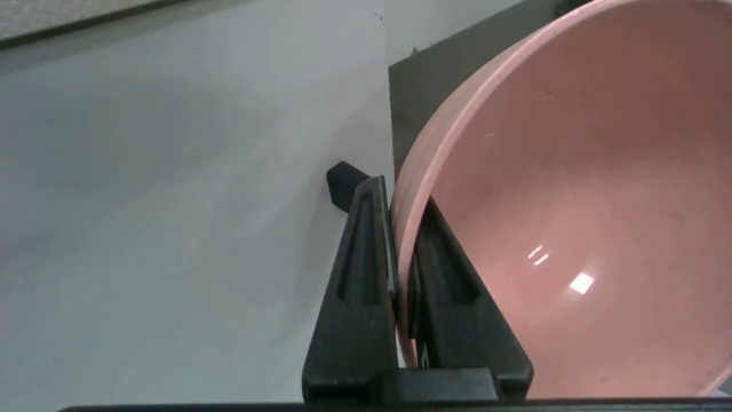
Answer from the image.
I need the depth offset of pixel (304,242) relative to pixel (132,123), please. Report lengths in inches. Tell me briefly.
Answer: 2.8 inches more distance.
Is pixel (378,120) in front of pixel (122,182), as seen from the camera?
Answer: No
Depth of pixel (63,160) from the viewer? Report lengths in inches. Answer in a sentence.
Answer: The camera is 3.1 inches from pixel (63,160).
Camera-to-pixel (213,347) range? Report lengths in inches. Tell me briefly.
Answer: Looks like 5.7 inches.
Does the gap between the lens and pixel (40,148) exceed 7 inches?
Answer: No
Kindly provide the distance between pixel (304,242) and pixel (122,182). Report lengths in inches. Answer in a sentence.
Answer: It's about 3.0 inches.
